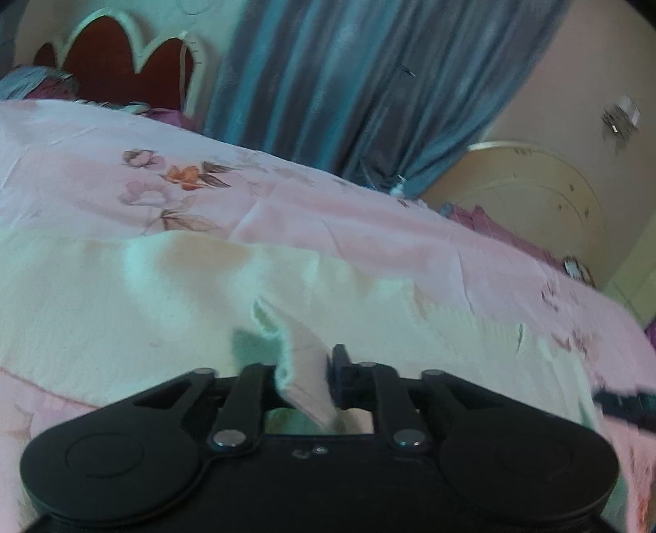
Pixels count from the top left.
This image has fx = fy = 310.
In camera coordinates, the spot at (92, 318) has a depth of 5.4 inches.
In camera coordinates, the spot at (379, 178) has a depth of 56.3 inches.
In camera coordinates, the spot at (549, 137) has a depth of 48.6 inches.
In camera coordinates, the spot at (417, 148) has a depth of 53.4 inches.
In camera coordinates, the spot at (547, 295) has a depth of 16.3 inches.
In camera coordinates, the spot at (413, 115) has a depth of 49.9 inches.
